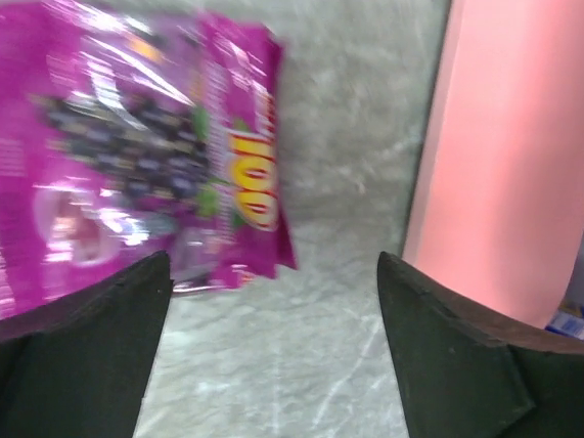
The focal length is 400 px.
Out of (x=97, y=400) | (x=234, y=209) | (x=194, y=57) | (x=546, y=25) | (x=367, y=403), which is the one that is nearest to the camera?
(x=97, y=400)

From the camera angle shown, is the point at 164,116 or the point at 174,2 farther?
the point at 174,2

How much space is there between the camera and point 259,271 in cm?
22.1

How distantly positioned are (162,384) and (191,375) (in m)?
0.02

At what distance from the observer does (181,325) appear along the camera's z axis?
27.3 cm

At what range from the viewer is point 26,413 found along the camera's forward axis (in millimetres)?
69

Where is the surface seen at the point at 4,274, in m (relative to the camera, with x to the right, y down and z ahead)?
(-0.125, 0.024, 0.172)

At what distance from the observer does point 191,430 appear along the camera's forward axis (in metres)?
0.29

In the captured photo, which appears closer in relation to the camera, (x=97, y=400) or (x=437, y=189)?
(x=97, y=400)

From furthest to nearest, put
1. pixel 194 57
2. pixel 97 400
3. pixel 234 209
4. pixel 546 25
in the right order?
pixel 546 25, pixel 234 209, pixel 194 57, pixel 97 400

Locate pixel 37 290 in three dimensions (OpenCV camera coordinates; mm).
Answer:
(-115, 32, 179)

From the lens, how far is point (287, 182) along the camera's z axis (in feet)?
0.91

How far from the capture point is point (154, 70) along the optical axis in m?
0.18

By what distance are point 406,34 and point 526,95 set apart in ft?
0.33

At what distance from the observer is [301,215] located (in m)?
0.29

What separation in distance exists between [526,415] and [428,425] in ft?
0.14

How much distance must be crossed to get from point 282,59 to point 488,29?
0.474 ft

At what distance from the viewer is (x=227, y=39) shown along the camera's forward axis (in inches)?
7.30

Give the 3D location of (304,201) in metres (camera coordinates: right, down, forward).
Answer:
(0.009, -0.013, 0.284)

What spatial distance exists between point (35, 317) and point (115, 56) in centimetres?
13.2

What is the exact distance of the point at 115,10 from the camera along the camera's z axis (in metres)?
0.22

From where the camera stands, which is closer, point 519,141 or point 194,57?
point 194,57

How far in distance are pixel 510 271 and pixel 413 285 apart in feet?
0.89
